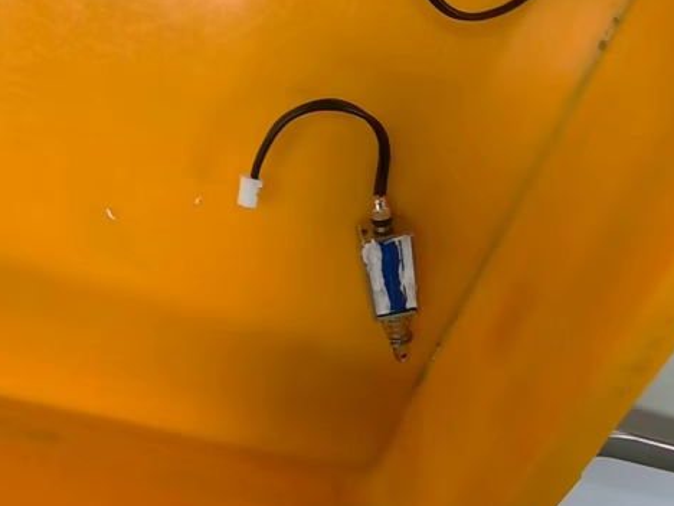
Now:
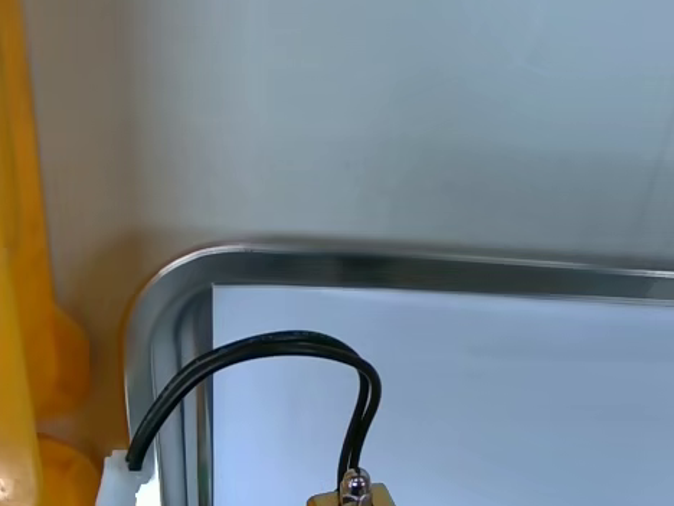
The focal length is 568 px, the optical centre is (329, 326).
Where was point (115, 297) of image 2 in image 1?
hidden
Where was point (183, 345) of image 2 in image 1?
hidden
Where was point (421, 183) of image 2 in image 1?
out of view
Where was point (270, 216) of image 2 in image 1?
hidden
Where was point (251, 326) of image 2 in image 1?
hidden
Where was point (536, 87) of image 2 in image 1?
out of view
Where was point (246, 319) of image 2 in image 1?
hidden
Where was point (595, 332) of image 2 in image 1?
out of view
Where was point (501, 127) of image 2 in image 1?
out of view
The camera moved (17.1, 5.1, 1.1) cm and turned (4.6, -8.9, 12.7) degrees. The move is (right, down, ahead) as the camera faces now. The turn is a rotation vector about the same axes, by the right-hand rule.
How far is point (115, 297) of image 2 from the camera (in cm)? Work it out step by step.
In image 1: hidden, so can't triangulate
Depth by eye ≈ 20.4 cm
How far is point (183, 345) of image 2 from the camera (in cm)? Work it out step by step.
In image 1: hidden, so can't triangulate
Depth by eye ≈ 20.2 cm
